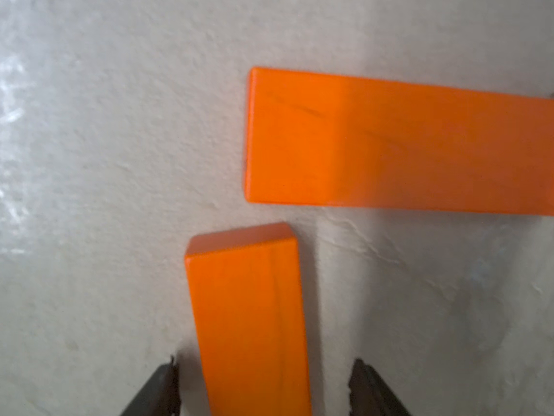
| fingertip-to-orange block at <346, 140> lateral offset (centimeters; use signs: + is right) | +1.9 |
| the orange block at <346, 140> forward separation from the fingertips along the gripper's axis (centimeters) | 1.4 |
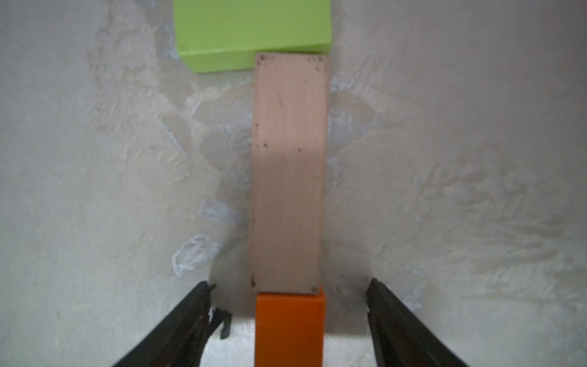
| fingertip-to-short lime green block at <223, 29> lateral offset (centimeters; use signs: + is right) | -2.7 |
| the short lime green block at <223, 29> forward separation from the fingertips along the gripper's axis (centimeters) | 3.4 |
